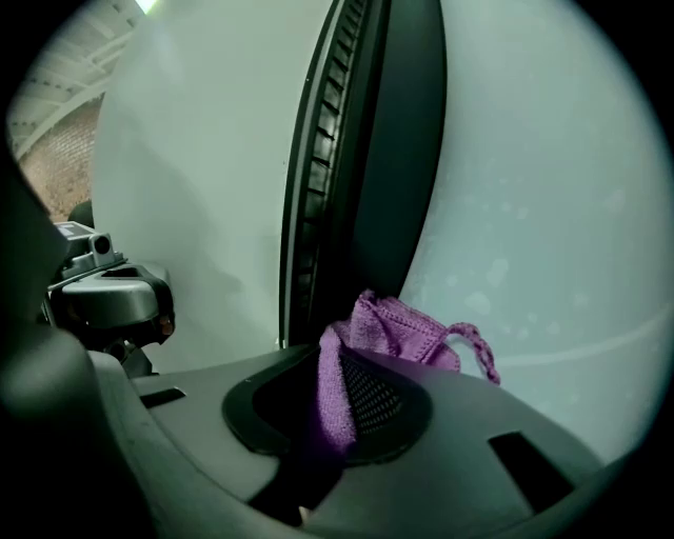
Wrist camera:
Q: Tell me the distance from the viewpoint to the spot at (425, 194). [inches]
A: 3.6 in
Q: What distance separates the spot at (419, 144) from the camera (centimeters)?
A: 7.6 cm
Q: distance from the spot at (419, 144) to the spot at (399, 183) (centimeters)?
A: 3.0 cm
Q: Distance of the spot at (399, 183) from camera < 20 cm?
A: yes
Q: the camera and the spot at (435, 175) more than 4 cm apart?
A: yes
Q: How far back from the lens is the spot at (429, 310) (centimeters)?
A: 9.7 cm
